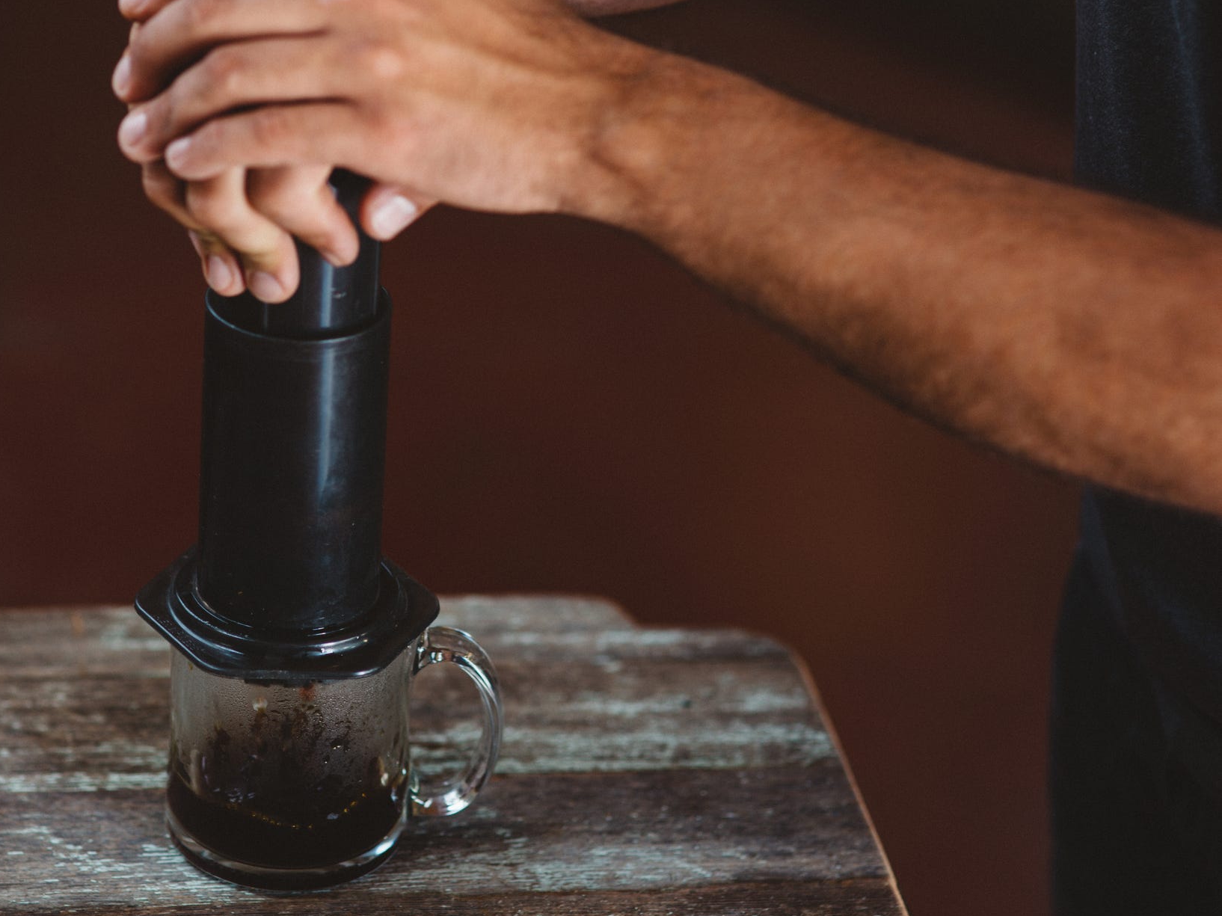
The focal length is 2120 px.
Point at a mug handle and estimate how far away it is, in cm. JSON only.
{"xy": [492, 719], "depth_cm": 75.4}
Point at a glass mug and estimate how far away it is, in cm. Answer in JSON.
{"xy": [310, 767], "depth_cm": 73.3}
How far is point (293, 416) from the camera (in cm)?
69.7
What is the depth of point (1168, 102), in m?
0.80
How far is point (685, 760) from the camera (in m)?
0.82
